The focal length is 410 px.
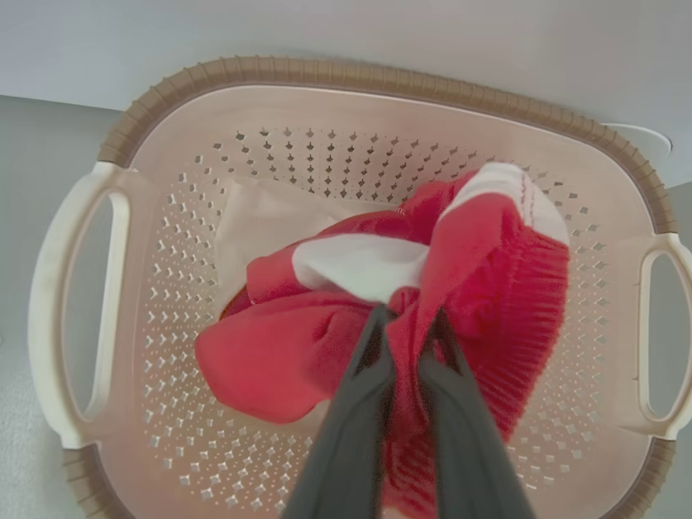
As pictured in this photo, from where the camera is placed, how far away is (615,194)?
22.6 centimetres

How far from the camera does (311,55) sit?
246mm

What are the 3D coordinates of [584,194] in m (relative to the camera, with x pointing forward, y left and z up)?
(0.242, -0.156, 0.043)

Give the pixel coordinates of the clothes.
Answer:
[274, 357]

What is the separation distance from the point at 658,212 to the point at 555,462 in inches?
6.37

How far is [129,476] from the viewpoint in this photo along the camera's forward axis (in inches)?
7.46

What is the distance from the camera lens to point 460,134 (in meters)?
0.241

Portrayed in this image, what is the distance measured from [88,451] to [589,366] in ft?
0.889

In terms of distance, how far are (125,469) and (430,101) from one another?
239 mm

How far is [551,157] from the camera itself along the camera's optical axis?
241 millimetres

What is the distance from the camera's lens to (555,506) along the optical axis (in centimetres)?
20.3

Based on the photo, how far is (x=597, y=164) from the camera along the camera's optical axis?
0.744ft

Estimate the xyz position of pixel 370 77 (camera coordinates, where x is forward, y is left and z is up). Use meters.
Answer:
(0.218, -0.014, 0.098)

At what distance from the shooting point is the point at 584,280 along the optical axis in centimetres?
24.6

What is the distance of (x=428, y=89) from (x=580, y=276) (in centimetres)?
15.6
